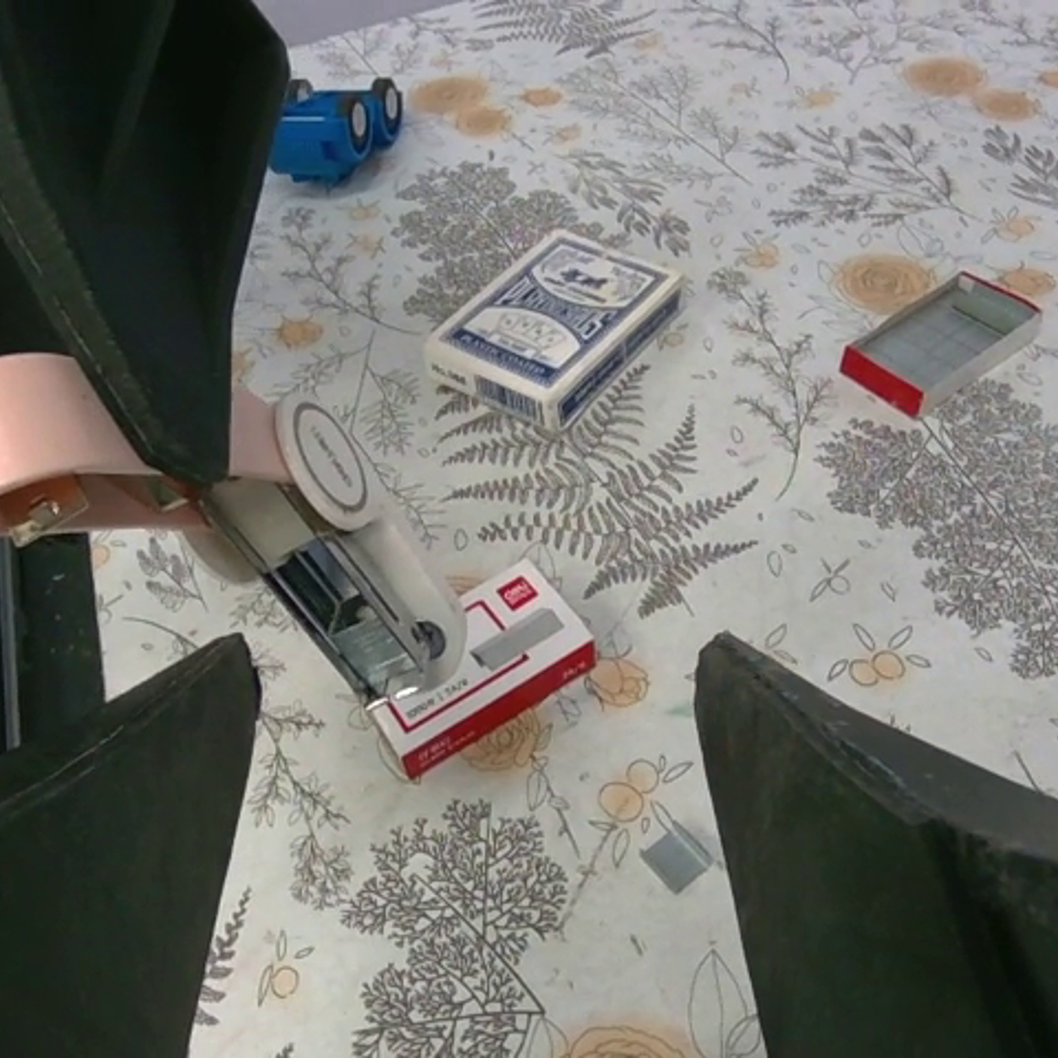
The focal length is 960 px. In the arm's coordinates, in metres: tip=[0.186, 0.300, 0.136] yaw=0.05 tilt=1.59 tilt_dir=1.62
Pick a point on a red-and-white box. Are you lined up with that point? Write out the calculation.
Red-and-white box: at (527, 638)
Where the gripper would land if lowered vertically: (538, 937)
Gap right in the picture ≈ 0.001 m
Gap up in the picture ≈ 0.082 m
Picture right, in the arm's axes = (cos(yaw), sin(yaw)) = (cos(0.05), sin(0.05)) = (0.999, 0.050)
Picture up, in the arm's axes = (-sin(yaw), cos(yaw)) = (-0.050, 0.999)
Move = gap right × picture right + gap up × picture up = 0.001 × (0.999, 0.050) + 0.082 × (-0.050, 0.999) = (-0.003, 0.082) m
Goal = tip + move = (0.186, 0.300) + (-0.003, 0.082) = (0.183, 0.382) m
Length of the move = √((-0.003)² + 0.082²) = 0.082 m
Lined up (within 0.02 m)? 0.082 ≥ 0.02, so no
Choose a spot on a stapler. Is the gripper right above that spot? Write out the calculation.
Stapler: at (36, 472)
Where the gripper would land if lowered vertically: (538, 937)
Gap right in the picture ≈ -0.042 m
Gap up in the picture ≈ -0.008 m, after correcting for the viewing angle (in raw pixels, the point is above the landing spot)
Picture right, in the arm's axes = (cos(yaw), sin(yaw)) = (cos(0.05), sin(0.05)) = (0.999, 0.050)
Picture up, in the arm's axes = (-sin(yaw), cos(yaw)) = (-0.050, 0.999)
Move = gap right × picture right + gap up × picture up = -0.042 × (0.999, 0.050) + (-0.008) × (-0.050, 0.999) = (-0.042, -0.010) m
Goal = tip + move = (0.186, 0.300) + (-0.042, -0.010) = (0.144, 0.290) m
Length of the move = √((-0.042)² + (-0.010)²) = 0.043 m
Lined up (within 0.02 m)? 0.043 ≥ 0.02, so no
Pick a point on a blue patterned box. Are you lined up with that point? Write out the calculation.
Blue patterned box: at (554, 329)
Where the gripper would land if lowered vertically: (538, 937)
Gap right in the picture ≈ 0.017 m
Gap up in the picture ≈ 0.220 m
Picture right, in the arm's axes = (cos(yaw), sin(yaw)) = (cos(0.05), sin(0.05)) = (0.999, 0.050)
Picture up, in the arm's axes = (-sin(yaw), cos(yaw)) = (-0.050, 0.999)
Move = gap right × picture right + gap up × picture up = 0.017 × (0.999, 0.050) + 0.220 × (-0.050, 0.999) = (0.006, 0.221) m
Goal = tip + move = (0.186, 0.300) + (0.006, 0.221) = (0.192, 0.521) m
Length of the move = √(0.006² + 0.221²) = 0.221 m
Lined up (within 0.02 m)? 0.221 ≥ 0.02, so no
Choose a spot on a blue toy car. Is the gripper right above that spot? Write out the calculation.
Blue toy car: at (340, 126)
Where the gripper would land if lowered vertically: (538, 937)
Gap right in the picture ≈ -0.076 m
Gap up in the picture ≈ 0.359 m
Picture right, in the arm's axes = (cos(yaw), sin(yaw)) = (cos(0.05), sin(0.05)) = (0.999, 0.050)
Picture up, in the arm's axes = (-sin(yaw), cos(yaw)) = (-0.050, 0.999)
Move = gap right × picture right + gap up × picture up = -0.076 × (0.999, 0.050) + 0.359 × (-0.050, 0.999) = (-0.094, 0.355) m
Goal = tip + move = (0.186, 0.300) + (-0.094, 0.355) = (0.092, 0.655) m
Length of the move = √((-0.094)² + 0.355²) = 0.367 m
Lined up (within 0.02 m)? 0.367 ≥ 0.02, so no
